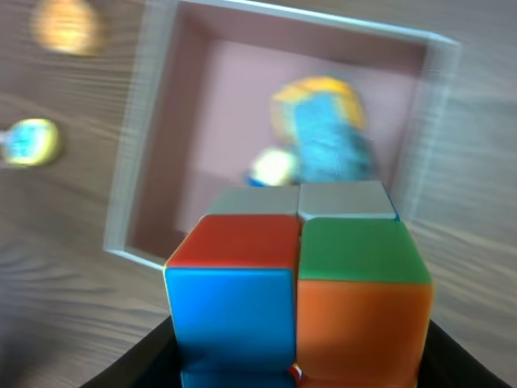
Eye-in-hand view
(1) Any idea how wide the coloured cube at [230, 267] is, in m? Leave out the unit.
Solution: 0.024
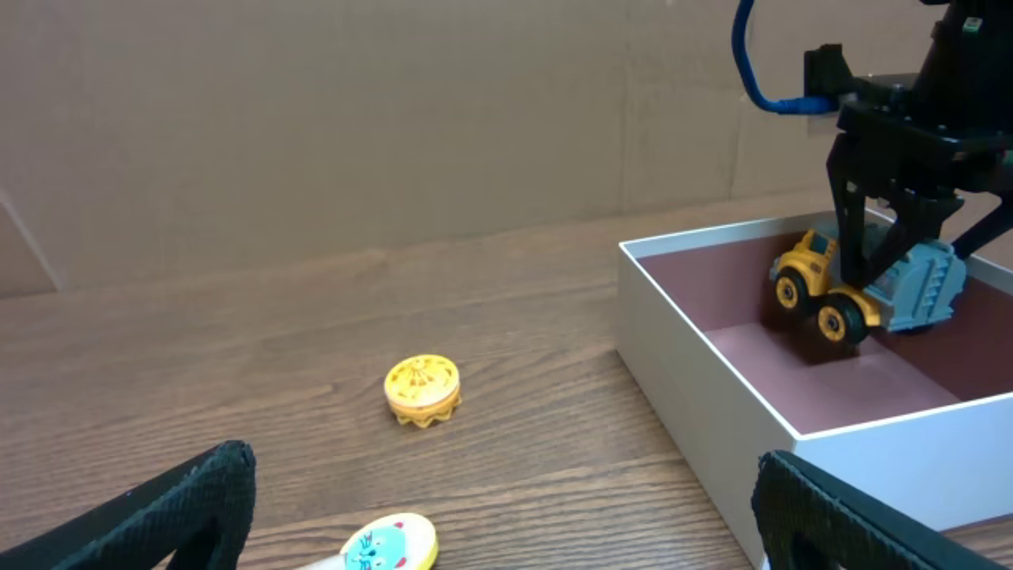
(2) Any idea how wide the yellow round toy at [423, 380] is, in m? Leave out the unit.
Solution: 0.049
